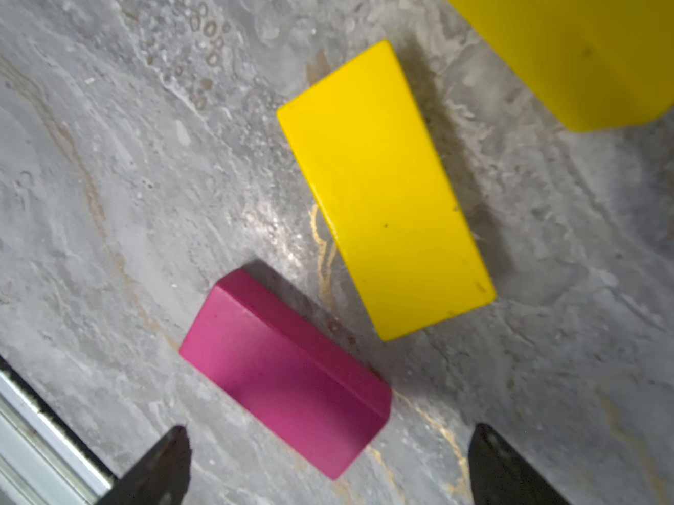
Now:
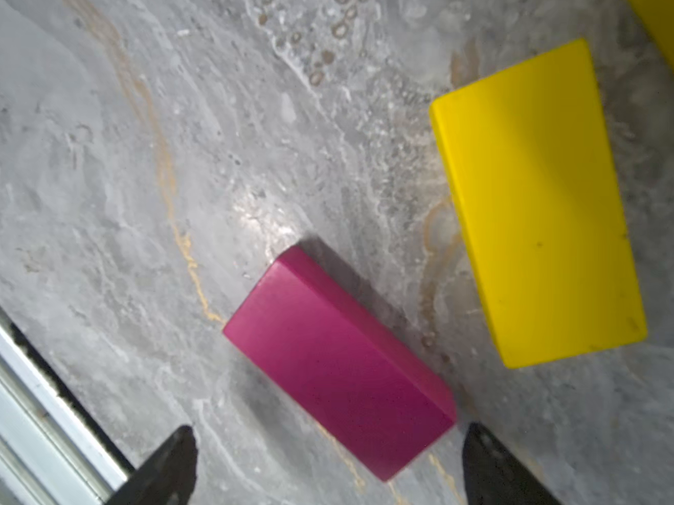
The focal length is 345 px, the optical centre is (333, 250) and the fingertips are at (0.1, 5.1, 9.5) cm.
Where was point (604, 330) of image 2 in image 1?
[457, 295]
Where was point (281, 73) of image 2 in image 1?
[172, 104]
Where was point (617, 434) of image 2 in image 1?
[514, 394]
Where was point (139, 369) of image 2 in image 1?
[101, 380]
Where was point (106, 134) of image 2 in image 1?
[43, 176]
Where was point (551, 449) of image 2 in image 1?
[459, 416]
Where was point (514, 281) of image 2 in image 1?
[373, 261]
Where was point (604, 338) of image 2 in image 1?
[459, 303]
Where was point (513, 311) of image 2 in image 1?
[376, 288]
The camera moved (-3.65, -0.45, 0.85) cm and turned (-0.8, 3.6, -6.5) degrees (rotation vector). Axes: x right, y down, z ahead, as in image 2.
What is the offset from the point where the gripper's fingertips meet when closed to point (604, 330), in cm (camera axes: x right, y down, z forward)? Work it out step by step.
Same point in image 1: (457, 295)
Lens distortion: small
Corrected for the turn = (457, 295) rotated by (0.8, -3.6, 6.5) degrees = (427, 302)
Parallax in x = 427 - 604 = -177 px
Pixels from centre = 427 - 333 = 94 px
Depth = (focal length * move right - pixels from centre * move ahead) / parallax = (345 * (-3.65) - 94 * 0.85) / (-177) = (-1259.25 - 79.9) / (-177) = -1339.15 / (-177) = 7.6 cm
Right of the camera ~ 6.0 cm
Down from the camera ~ 1.6 cm
Offset = (right, down, depth) - fingertips = (6.0, 1.6, 7.6) - (0.1, 5.1, 9.5) = (5.9, -3.5, -1.9) cm
Between the fingers? no
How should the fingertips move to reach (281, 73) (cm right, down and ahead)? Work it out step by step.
Same point in image 1: (172, 104)
Lens distortion: small
Corrected for the turn = (172, 104) rotated by (0.8, -3.6, 6.5) degrees = (162, 74)
Parallax in x = 162 - 281 = -119 px
Pixels from centre = 162 - 333 = -171 px
Depth = (focal length * move right - pixels from centre * move ahead) / parallax = (345 * (-3.65) - (-171) * 0.85) / (-119) = (-1259.25 - (-145.35)) / (-119) = -1113.9 / (-119) = 9.4 cm
Right of the camera ~ -1.4 cm
Down from the camera ~ -4.5 cm
Offset = (right, down, depth) - fingertips = (-1.4, -4.5, 9.4) - (0.1, 5.1, 9.5) = (-1.5, -9.6, -0.1) cm
Between the fingers? no
